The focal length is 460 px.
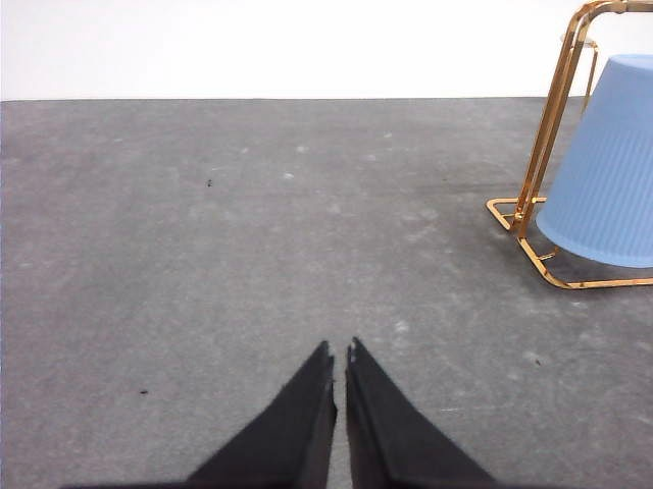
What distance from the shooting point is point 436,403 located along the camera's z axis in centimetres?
24.7

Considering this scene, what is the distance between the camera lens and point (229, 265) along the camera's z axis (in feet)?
1.136

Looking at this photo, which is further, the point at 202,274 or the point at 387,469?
the point at 202,274

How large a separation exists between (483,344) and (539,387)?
0.039 m

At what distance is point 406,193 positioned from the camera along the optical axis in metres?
0.454

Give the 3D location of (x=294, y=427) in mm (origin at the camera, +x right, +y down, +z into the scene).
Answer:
(-8, 32, 82)

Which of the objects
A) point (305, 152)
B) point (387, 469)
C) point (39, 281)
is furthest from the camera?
point (305, 152)

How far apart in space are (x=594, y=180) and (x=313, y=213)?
223 millimetres

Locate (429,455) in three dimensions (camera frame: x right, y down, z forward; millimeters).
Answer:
(14, 34, 74)

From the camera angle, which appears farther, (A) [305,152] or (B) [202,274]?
(A) [305,152]

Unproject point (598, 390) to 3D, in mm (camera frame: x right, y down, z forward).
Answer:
(142, 81, 257)

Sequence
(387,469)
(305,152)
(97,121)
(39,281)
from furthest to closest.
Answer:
(97,121) > (305,152) > (39,281) > (387,469)

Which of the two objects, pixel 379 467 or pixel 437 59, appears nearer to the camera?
pixel 379 467

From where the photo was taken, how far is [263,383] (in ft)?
0.837

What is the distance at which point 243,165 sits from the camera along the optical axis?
0.499 metres

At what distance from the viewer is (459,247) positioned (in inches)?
14.77

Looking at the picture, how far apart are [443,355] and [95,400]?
0.631 ft

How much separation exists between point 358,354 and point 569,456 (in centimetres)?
17.0

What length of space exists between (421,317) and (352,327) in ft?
0.155

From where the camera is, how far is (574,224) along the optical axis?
29.3cm

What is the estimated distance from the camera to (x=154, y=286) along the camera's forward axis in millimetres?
322

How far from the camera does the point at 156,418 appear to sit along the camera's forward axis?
23.5cm

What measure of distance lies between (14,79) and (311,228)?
1.824 ft
